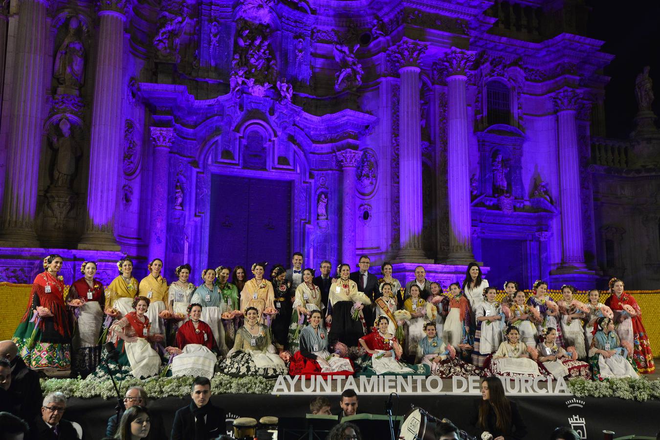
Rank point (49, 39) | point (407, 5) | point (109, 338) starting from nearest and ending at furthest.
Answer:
point (109, 338), point (49, 39), point (407, 5)

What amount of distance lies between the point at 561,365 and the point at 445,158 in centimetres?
967

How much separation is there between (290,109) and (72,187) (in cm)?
683

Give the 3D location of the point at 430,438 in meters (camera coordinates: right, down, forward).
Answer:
(1.03, 2.25, 6.25)

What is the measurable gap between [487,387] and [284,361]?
4423mm

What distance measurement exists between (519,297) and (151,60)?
41.0 ft

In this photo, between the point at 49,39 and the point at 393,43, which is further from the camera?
the point at 393,43

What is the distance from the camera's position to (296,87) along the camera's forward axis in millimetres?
19891

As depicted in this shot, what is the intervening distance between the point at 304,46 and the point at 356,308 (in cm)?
1116

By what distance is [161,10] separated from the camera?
1773 centimetres

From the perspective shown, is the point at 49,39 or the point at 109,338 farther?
the point at 49,39

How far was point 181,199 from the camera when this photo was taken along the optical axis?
1791 cm

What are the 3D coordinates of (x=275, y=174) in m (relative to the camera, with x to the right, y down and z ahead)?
(-1.77, -1.47, 19.52)

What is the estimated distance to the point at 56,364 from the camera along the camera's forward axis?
1066 centimetres

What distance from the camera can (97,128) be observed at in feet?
51.4

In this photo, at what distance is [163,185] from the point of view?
17.4 metres

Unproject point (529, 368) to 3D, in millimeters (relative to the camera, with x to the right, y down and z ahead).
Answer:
(3556, 2642, 10805)

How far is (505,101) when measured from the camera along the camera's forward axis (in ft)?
73.0

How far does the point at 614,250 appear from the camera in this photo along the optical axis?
23.1 metres

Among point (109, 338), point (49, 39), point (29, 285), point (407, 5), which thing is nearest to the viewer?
point (109, 338)

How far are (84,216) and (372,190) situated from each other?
8.67 m

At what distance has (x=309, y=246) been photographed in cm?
1939

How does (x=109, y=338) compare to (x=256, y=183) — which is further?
(x=256, y=183)
